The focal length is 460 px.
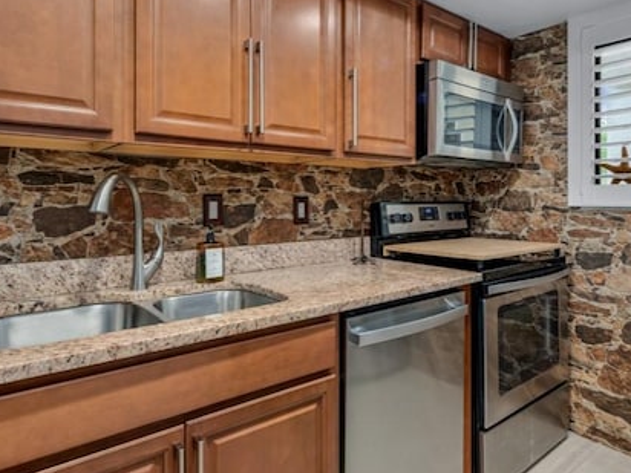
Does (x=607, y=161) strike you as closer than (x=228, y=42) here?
No

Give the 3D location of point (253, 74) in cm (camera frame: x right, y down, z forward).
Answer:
(-21, -56, 156)

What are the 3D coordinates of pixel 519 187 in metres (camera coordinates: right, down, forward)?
(1.20, -0.29, 2.62)

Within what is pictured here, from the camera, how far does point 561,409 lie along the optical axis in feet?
7.83

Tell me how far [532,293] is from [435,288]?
0.67 meters

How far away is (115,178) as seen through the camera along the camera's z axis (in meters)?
1.48

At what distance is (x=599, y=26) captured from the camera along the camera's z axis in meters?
2.21

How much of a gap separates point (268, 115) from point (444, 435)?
139cm

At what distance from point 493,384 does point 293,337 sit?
1.05 metres

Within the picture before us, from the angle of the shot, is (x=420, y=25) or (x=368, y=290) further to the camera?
(x=420, y=25)

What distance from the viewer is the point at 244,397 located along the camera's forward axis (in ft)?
4.24

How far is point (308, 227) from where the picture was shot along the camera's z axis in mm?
2192

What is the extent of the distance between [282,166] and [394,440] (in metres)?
1.20

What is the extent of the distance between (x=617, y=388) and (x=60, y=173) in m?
2.66

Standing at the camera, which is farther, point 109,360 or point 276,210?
point 276,210

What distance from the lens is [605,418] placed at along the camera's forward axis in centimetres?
234

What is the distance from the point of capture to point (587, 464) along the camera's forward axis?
7.29 feet

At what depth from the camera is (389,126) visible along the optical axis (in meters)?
1.99

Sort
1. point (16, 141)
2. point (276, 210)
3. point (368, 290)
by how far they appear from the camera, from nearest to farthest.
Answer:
point (16, 141) < point (368, 290) < point (276, 210)

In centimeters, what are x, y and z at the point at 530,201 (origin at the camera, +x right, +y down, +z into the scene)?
(124, -21, 258)

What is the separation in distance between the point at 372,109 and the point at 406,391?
44.3 inches

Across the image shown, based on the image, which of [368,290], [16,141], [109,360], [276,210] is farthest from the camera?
[276,210]

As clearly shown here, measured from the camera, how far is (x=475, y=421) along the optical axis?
6.35ft
